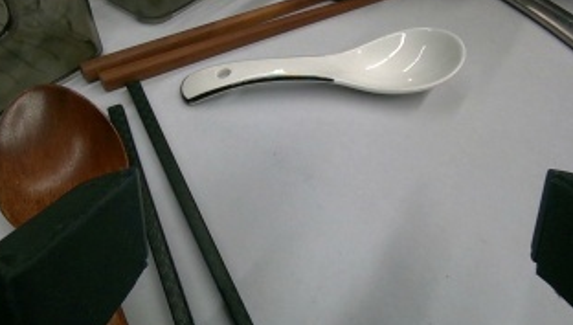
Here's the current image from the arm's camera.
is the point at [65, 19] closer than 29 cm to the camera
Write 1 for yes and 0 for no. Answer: 1
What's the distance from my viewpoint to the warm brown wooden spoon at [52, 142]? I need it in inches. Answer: 5.7 in or so.
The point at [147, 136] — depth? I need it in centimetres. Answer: The depth is 16.7 cm.
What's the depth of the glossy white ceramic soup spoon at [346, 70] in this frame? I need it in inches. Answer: The depth is 7.5 in.
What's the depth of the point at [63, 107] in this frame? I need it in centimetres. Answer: It's about 15.1 cm away.
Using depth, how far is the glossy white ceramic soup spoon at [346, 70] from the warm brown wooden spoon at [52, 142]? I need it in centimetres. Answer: ~12.6 cm
